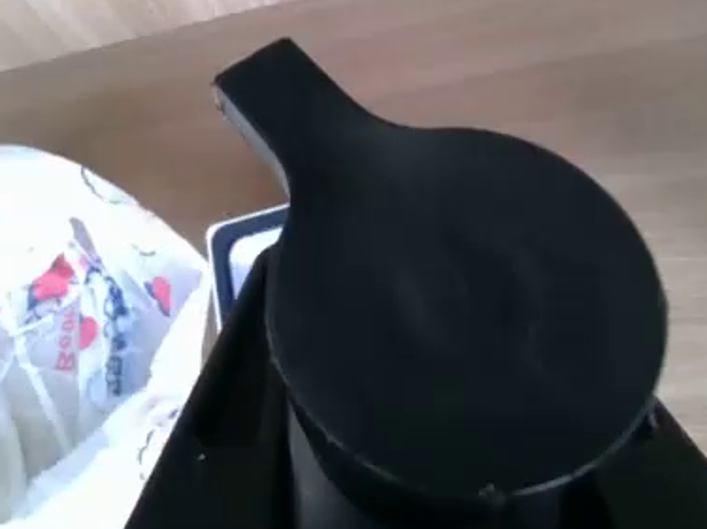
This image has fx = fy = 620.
Comparing the point at (65, 27) and the point at (698, 196), the smaller distance from the camera belongs to the point at (698, 196).
The estimated depth of the bag at (21, 386) from the camera is 431 mm.
Comparing how far the point at (470, 96) and the point at (690, 151) are from the camera, the nearer is the point at (690, 151).
Looking through the camera, the point at (53, 63) is about 599 mm away.
